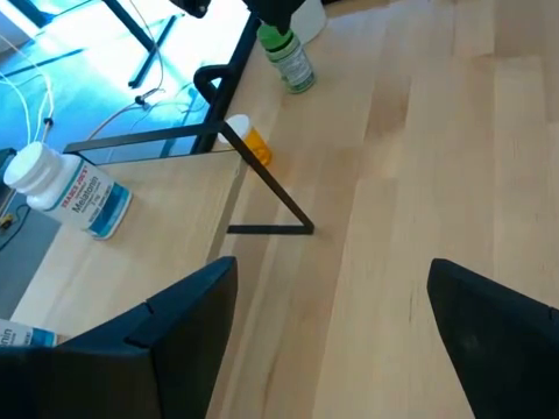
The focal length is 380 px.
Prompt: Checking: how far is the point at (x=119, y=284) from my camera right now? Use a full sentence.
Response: Relative to the camera, the point at (x=119, y=284) sits at a depth of 11.7 in.

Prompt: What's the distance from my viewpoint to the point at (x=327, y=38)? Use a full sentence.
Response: The point at (x=327, y=38) appears at a camera distance of 23.6 in.

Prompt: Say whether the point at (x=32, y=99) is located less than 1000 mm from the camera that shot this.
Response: no

